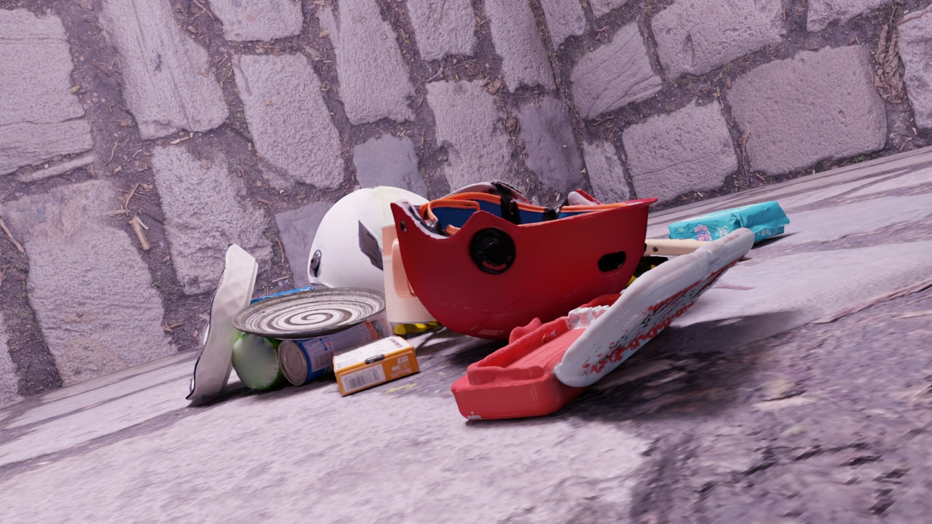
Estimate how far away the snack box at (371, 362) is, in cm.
67.3
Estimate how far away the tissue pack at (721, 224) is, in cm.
88.5
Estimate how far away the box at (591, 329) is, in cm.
42.5
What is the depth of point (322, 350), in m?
0.75
